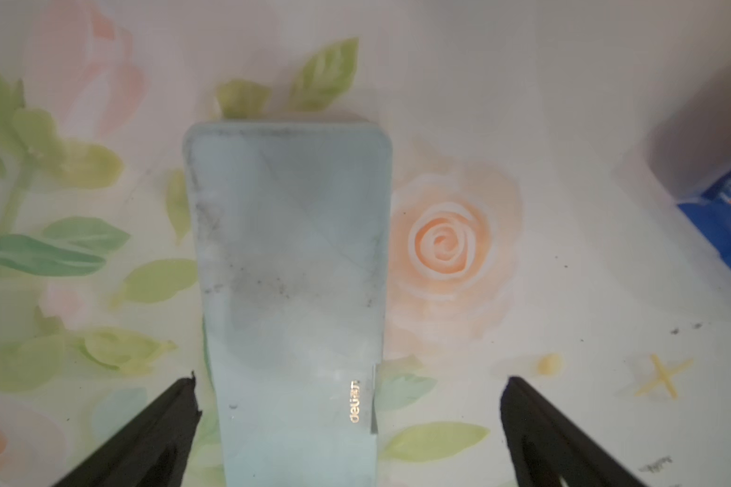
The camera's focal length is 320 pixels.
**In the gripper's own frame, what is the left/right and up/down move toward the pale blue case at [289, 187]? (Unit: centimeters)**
2.0 centimeters to the left and 5.2 centimeters up.

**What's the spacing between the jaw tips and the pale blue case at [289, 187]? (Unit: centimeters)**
6.3 centimeters.

